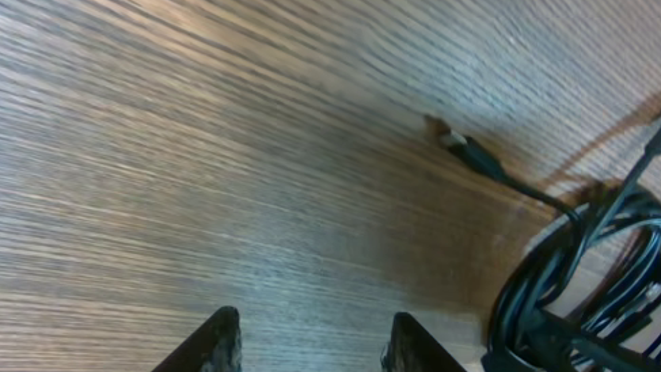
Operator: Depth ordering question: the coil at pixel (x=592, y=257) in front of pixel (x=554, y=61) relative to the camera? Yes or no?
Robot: no
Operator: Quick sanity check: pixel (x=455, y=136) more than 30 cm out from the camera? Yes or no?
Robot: no
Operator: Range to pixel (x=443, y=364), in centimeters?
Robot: 7 cm
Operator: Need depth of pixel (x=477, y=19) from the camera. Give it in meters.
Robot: 0.13 m
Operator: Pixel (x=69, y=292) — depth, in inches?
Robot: 5 in
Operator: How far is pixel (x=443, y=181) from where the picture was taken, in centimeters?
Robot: 16 cm
